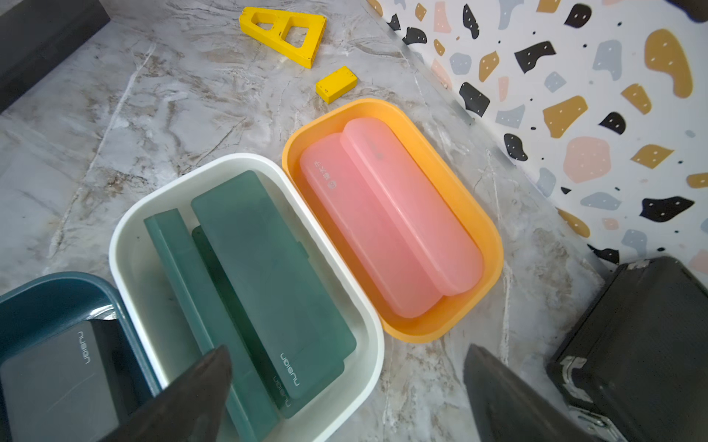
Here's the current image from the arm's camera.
the pink case at 406,237 longest visible dimension ... 20cm
the black case at 628,367 depth from viewpoint ... 24cm
the pink case at 406,237 width ... 12cm
